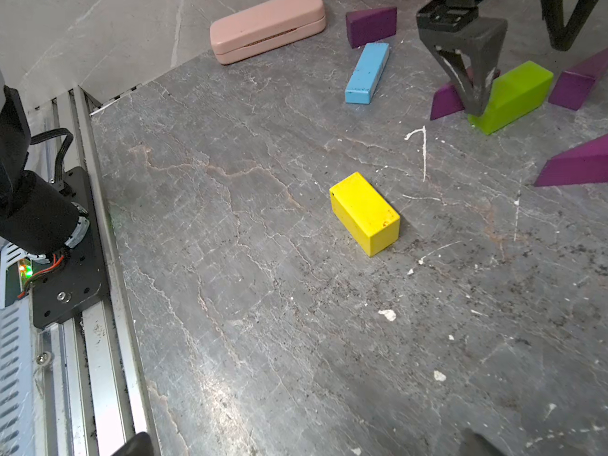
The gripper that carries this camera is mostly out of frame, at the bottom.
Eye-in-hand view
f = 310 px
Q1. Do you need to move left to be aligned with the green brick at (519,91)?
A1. No.

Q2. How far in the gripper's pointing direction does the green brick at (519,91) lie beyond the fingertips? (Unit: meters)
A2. The green brick at (519,91): 0.248 m.

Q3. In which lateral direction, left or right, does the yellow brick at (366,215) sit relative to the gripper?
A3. Easy: right.

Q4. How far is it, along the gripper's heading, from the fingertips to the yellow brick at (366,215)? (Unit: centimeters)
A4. About 17.2 cm.

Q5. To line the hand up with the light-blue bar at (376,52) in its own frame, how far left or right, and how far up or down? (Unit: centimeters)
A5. You'd move 7.1 cm right and 13.9 cm up.

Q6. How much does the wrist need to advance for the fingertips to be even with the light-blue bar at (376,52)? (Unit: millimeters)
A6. Still 369 mm.

